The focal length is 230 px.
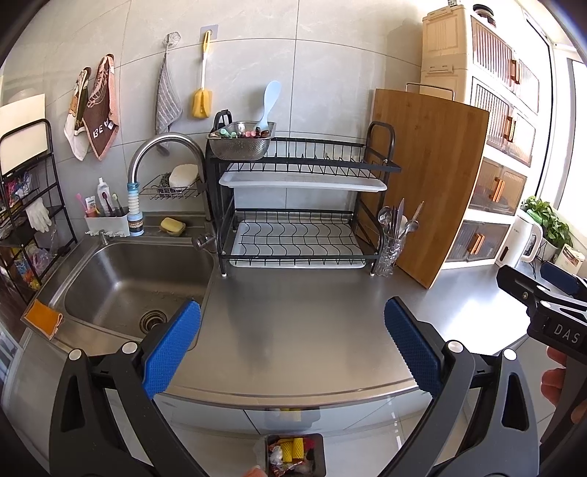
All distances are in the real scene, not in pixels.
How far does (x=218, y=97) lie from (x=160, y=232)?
50.4 centimetres

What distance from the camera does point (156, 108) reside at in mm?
500

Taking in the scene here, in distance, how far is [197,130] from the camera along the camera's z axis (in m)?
0.589

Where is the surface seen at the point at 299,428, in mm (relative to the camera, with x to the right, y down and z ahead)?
(18, 668, 575)

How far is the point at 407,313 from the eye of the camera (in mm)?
87

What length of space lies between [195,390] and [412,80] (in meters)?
0.965

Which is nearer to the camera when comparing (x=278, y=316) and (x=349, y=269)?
(x=278, y=316)

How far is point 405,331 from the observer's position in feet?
0.274

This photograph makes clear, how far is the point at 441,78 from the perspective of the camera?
0.393 m

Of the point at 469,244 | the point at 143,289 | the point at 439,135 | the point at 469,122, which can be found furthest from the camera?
the point at 143,289

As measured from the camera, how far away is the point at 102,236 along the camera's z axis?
24.99 inches

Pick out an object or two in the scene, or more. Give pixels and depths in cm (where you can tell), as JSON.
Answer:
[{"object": "counter", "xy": [304, 304], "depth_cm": 50.5}, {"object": "trash", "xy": [293, 453]}, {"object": "small bin", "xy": [321, 440]}]

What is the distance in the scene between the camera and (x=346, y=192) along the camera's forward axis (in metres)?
0.736

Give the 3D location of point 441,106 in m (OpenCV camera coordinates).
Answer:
(0.345, -0.306, 0.380)

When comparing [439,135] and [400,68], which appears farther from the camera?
[400,68]

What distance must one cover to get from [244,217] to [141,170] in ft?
1.349

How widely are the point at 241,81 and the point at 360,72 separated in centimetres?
34.8

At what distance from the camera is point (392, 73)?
0.505 meters
